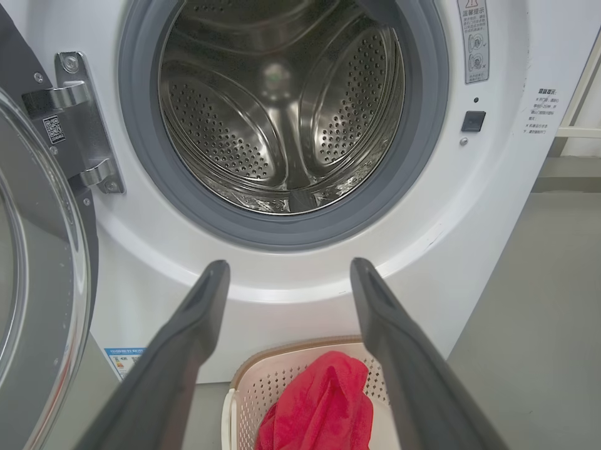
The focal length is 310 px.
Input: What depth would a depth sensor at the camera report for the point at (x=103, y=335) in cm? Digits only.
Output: 45.3
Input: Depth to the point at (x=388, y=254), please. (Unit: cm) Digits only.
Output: 44.9
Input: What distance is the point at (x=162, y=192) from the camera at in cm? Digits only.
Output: 37.5
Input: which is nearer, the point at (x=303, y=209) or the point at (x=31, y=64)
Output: point at (x=31, y=64)
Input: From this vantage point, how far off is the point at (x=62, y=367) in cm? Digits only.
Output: 22.2
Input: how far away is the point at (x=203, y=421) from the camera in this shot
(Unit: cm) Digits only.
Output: 48.6
